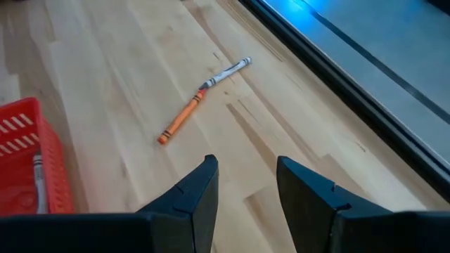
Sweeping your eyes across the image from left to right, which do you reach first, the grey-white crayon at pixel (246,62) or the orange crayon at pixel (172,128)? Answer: The orange crayon
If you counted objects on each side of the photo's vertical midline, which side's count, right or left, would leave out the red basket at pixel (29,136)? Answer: Right
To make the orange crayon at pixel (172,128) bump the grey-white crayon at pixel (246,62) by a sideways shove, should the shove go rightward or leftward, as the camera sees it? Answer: Rightward
